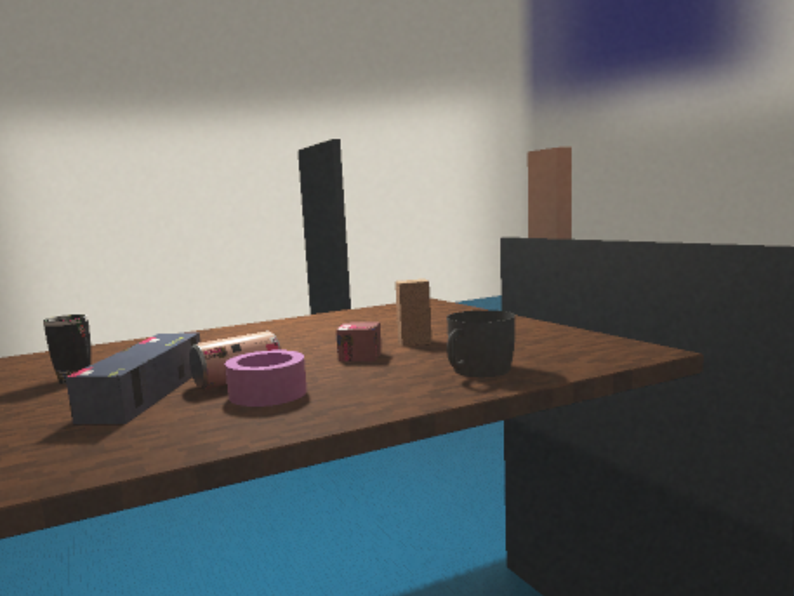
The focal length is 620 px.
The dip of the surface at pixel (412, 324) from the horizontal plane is 90 degrees.
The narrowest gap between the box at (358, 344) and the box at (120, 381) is 8.5 inches.
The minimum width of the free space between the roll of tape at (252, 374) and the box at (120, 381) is 3.7 inches.
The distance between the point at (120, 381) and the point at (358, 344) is 14.8 inches.
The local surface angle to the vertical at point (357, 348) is 0 degrees.
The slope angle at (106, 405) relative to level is 90 degrees.
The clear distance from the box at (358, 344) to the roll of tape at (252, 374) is 5.0 inches.
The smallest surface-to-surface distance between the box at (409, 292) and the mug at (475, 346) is 5.5 inches.
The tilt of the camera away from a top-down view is 81 degrees.
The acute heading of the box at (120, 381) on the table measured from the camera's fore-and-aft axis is 5 degrees.
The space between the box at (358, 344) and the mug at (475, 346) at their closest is 4.9 inches.
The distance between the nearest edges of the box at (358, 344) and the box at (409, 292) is 2.0 inches.
